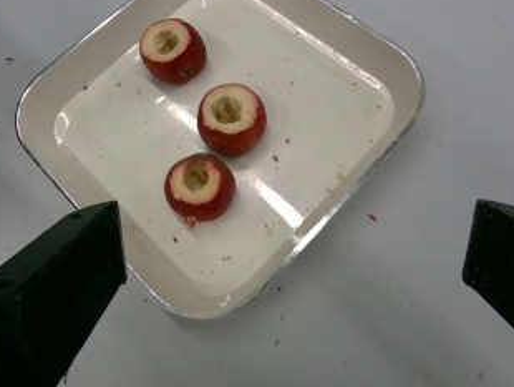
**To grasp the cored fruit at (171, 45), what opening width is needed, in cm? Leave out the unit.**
2.8

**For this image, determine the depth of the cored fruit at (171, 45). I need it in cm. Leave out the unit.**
18.2

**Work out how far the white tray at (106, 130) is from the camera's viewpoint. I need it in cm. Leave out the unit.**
18.1

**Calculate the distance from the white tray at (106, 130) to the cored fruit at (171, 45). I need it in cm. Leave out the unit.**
5.4

